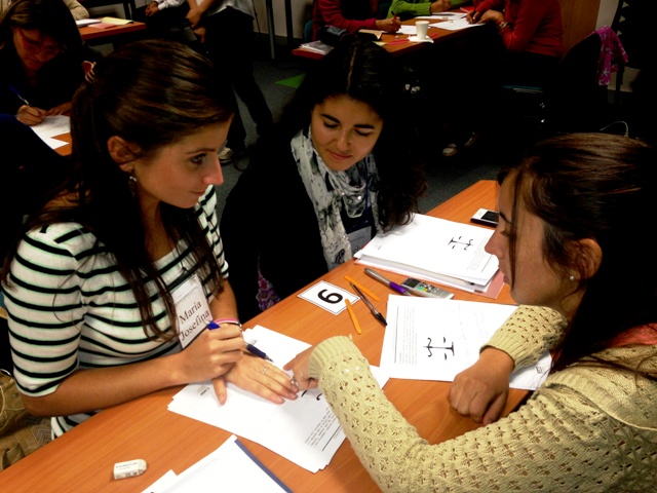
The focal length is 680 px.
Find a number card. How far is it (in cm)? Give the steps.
Location: (327, 297)
Edges: (301, 293), (357, 299)
Size in the image = sqrt((357 - 301)**2 + (299 - 293)**2) = 56 px
Physical size ~ 9.3 cm
Depth = focal length * physical size / size in the image = 680 * 9.3 / 56 = 112.9 cm
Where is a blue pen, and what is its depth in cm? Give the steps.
Location: (246, 344)
Edges: (208, 324), (273, 362)
Size in the image = sqrt((273 - 208)**2 + (362 - 324)**2) = 75 px
Physical size ~ 10.9 cm
Depth = focal length * physical size / size in the image = 680 * 10.9 / 75 = 98.8 cm
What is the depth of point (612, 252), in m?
0.756
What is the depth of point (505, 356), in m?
0.955
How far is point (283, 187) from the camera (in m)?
1.322
